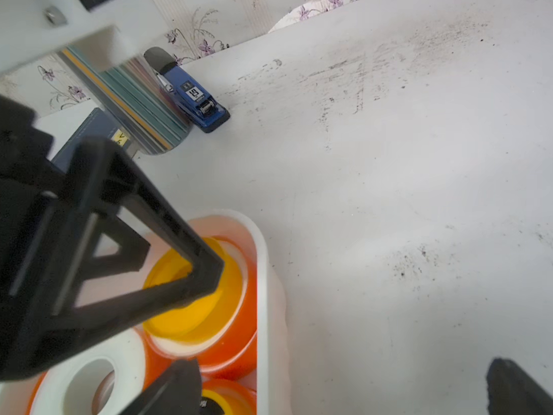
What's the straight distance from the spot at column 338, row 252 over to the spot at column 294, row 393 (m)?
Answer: 0.093
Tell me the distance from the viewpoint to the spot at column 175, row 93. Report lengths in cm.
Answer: 42.8
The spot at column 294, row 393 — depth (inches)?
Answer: 8.7
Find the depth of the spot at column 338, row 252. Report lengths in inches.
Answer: 10.3
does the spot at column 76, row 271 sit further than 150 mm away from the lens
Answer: nope
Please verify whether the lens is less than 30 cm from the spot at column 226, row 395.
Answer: yep
